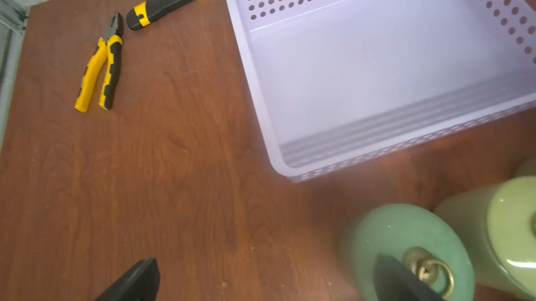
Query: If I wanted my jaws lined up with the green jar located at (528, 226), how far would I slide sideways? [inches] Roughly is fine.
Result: 7 inches right
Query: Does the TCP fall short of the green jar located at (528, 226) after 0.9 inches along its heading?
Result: yep
